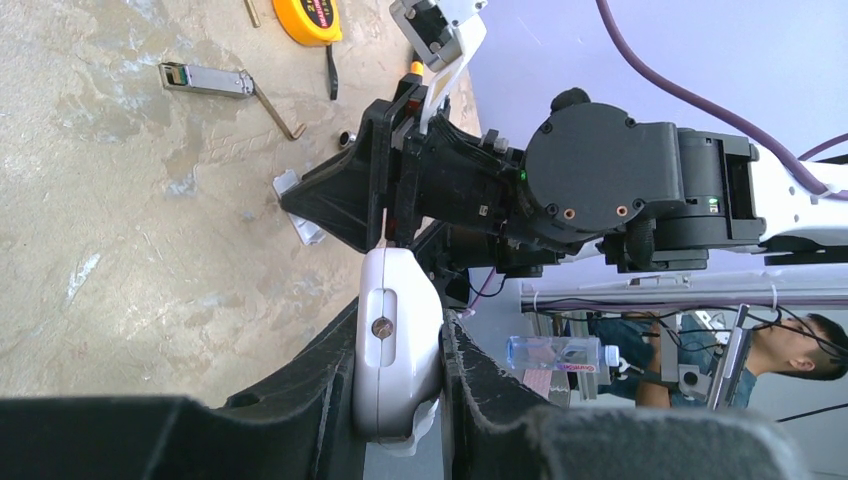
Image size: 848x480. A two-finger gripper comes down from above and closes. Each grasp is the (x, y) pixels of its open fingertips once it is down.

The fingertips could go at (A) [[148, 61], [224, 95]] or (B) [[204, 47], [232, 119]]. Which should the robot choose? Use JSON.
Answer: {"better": "B", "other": "finger_hits_object"}

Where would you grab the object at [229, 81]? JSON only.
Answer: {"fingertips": [[204, 53], [217, 112]]}

